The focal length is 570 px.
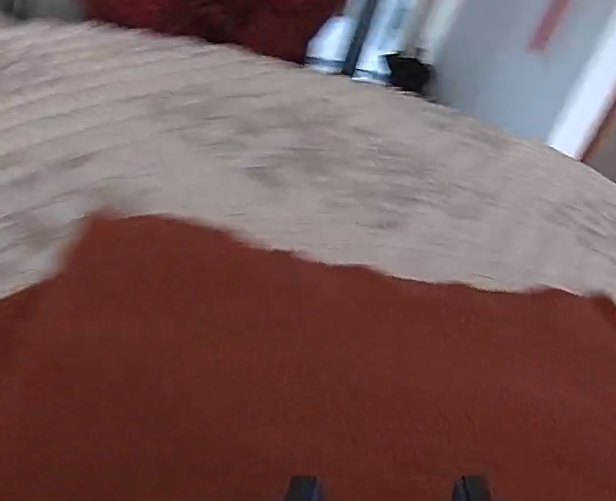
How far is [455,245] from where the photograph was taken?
0.324 metres

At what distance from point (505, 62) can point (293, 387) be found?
2672 mm

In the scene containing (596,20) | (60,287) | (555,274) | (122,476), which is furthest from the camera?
(596,20)

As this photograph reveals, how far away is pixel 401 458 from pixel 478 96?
277.2cm

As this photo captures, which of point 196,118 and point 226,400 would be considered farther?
point 196,118

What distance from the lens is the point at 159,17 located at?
656 millimetres

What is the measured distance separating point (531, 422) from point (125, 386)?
14.9 cm

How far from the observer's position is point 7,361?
159 mm

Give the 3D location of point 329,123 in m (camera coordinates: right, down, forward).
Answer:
(0.014, -0.096, 0.418)

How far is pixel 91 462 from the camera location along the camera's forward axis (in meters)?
0.139

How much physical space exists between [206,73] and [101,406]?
0.339m

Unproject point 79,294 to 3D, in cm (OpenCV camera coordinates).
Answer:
(-8.2, 1.3, 18.9)

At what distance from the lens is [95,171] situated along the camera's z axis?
27.6 cm

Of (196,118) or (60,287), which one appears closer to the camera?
(60,287)

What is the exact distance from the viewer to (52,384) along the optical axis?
0.156 meters

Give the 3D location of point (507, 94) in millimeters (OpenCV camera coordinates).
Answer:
(897, -754, 2449)

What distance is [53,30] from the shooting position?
44.2cm

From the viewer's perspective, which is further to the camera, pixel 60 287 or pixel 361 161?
pixel 361 161

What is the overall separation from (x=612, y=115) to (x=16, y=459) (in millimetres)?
2439

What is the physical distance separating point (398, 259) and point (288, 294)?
0.297ft

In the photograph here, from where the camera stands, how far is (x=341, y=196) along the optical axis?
0.328m

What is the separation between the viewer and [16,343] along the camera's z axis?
0.541 ft

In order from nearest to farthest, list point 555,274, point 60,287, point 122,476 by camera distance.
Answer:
point 122,476
point 60,287
point 555,274
